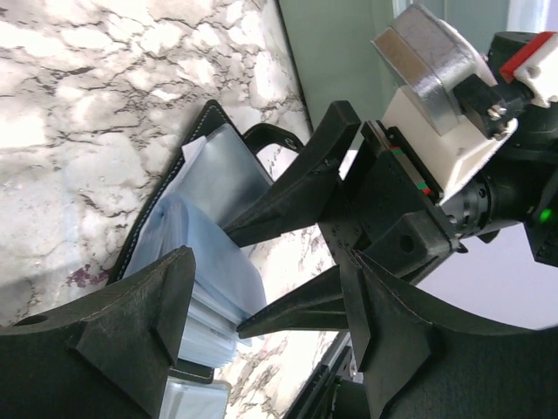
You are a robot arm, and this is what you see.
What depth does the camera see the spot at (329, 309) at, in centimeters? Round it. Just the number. 19
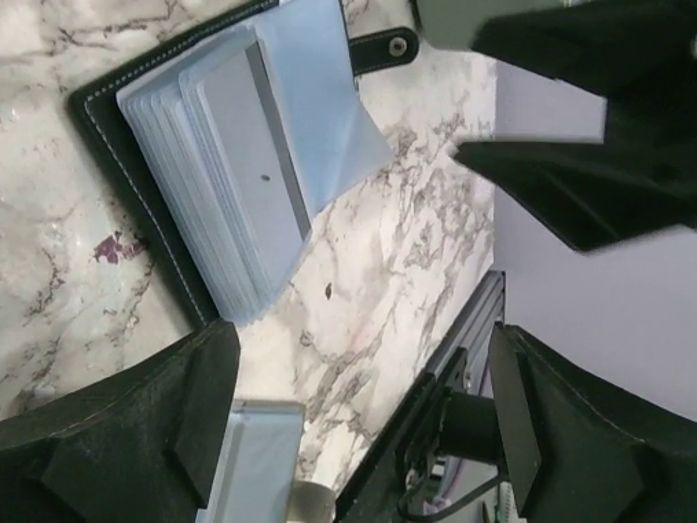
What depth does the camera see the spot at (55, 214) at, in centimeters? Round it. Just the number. 16
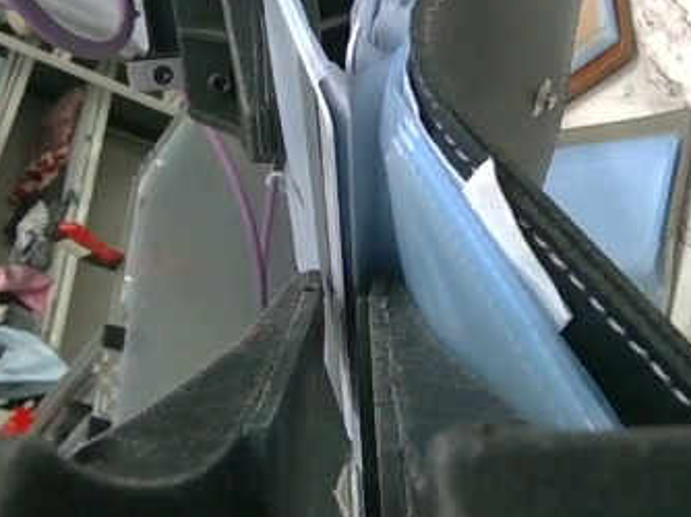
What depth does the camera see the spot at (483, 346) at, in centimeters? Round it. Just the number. 11
